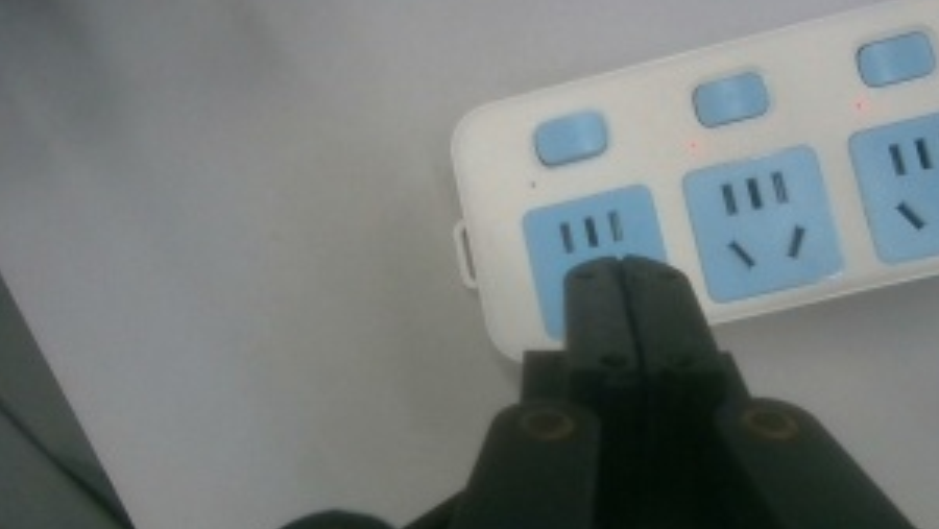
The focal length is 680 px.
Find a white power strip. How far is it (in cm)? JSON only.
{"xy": [884, 145], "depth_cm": 16.8}
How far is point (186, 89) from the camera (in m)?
0.221
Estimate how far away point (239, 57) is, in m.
0.219
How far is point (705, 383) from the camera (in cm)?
8.1
